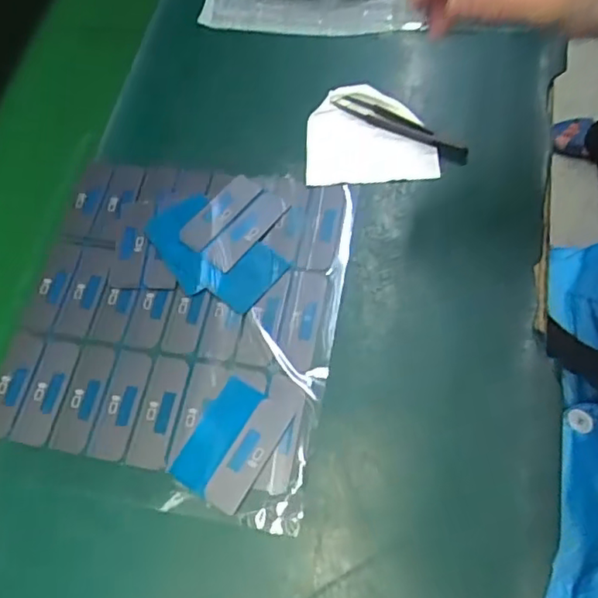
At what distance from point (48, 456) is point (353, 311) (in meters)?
0.212

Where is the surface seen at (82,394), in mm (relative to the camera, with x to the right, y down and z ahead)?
(-142, 63, 400)

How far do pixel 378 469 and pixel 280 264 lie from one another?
0.504 ft

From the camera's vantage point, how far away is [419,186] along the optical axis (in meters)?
0.441

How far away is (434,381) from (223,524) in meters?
0.153

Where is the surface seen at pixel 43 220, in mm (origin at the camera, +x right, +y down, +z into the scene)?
(-200, -62, 477)

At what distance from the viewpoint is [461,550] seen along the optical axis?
33.2 centimetres

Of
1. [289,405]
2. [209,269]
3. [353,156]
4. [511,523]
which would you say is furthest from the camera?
[353,156]

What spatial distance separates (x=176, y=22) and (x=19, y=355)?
0.323m

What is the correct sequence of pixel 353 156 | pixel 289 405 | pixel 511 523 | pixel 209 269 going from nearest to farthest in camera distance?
1. pixel 511 523
2. pixel 289 405
3. pixel 209 269
4. pixel 353 156

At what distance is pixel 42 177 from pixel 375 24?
0.998ft

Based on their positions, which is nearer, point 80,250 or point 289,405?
point 289,405

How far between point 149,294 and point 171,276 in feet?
0.065

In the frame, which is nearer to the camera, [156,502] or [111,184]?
[156,502]

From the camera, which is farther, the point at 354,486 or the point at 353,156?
the point at 353,156

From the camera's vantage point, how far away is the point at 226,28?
0.542 m

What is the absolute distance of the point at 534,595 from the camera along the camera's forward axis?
1.040 feet

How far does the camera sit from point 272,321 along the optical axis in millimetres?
409

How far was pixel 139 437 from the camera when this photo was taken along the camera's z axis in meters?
0.384

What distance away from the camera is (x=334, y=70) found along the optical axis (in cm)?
52.0

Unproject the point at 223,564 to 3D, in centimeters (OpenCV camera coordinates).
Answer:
(-4.3, 14.9, 34.3)

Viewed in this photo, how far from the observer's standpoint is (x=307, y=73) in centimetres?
52.1

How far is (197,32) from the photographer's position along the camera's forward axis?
53.6 cm
